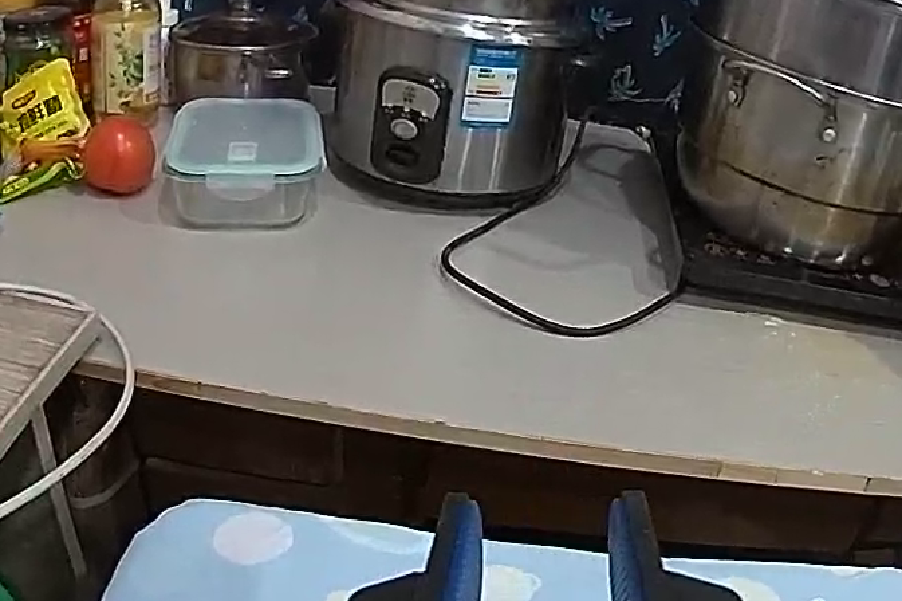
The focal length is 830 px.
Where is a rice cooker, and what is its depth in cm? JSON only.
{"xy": [463, 32], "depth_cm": 70.9}
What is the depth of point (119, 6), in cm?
79.2
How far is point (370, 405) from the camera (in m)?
0.54
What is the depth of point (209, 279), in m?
0.63
